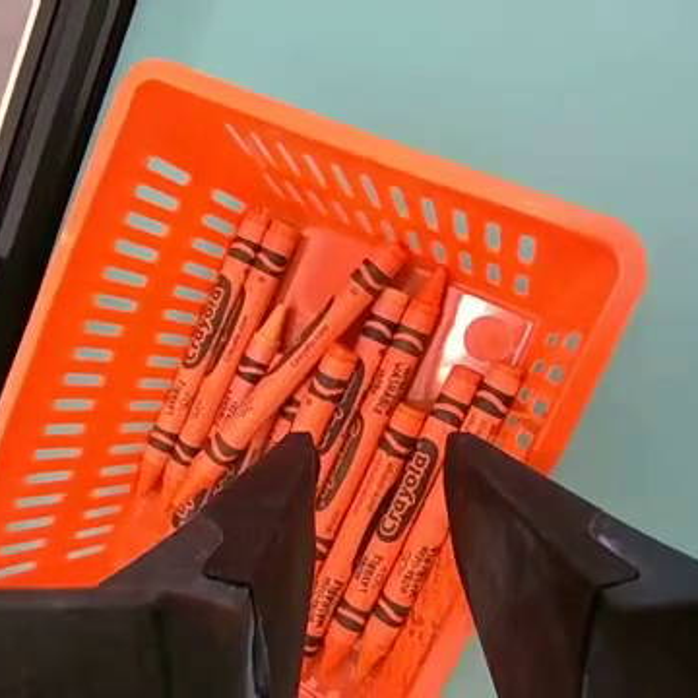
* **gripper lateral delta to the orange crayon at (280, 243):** Left 2.1 cm
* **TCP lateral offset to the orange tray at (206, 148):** Left 3.7 cm
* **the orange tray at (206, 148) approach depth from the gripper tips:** 5.7 cm
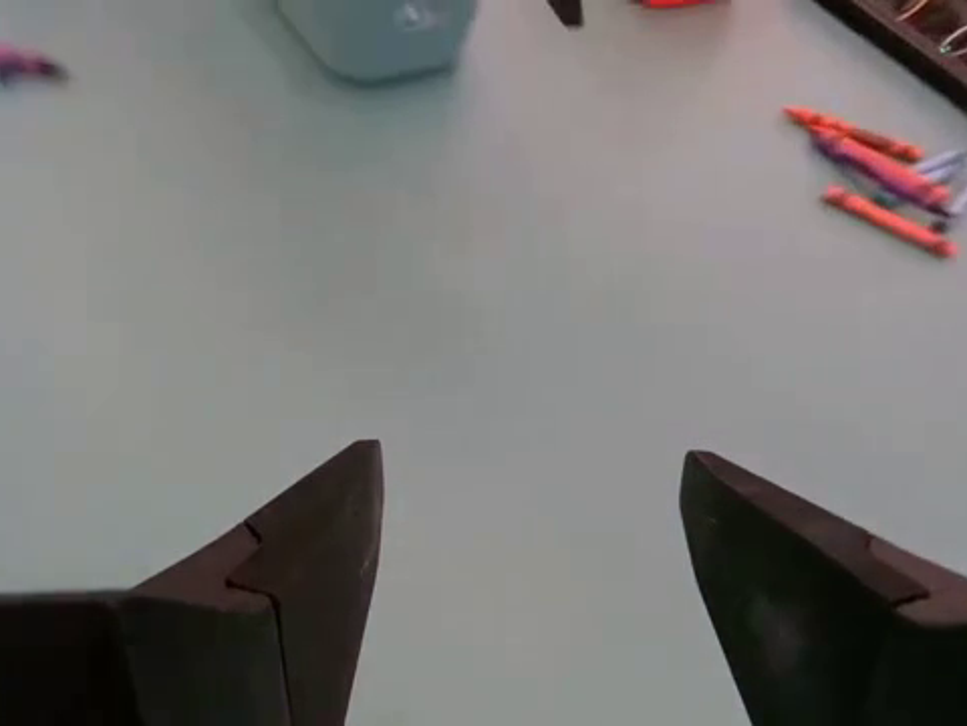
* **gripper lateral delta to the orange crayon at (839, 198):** Right 19.9 cm
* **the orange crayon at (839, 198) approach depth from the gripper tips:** 29.4 cm
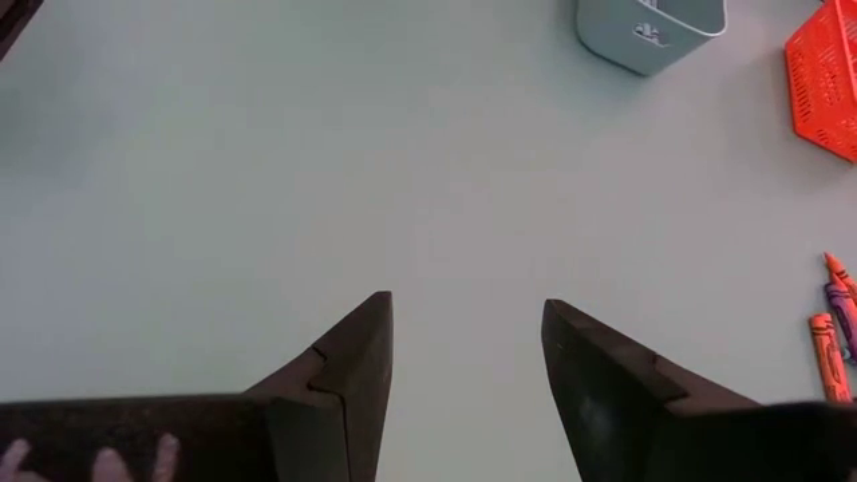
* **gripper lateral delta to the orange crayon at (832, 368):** Right 28.7 cm
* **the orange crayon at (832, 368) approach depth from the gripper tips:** 17.3 cm
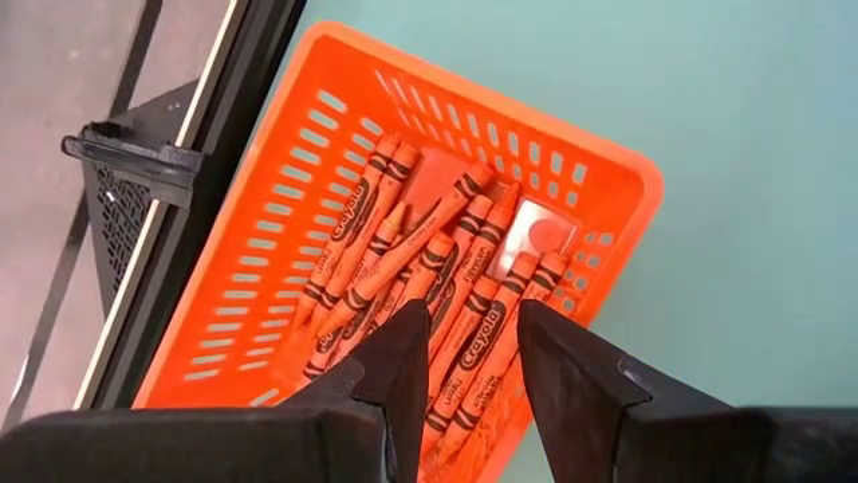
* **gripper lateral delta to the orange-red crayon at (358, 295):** Left 3.8 cm
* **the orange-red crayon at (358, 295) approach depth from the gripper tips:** 4.9 cm
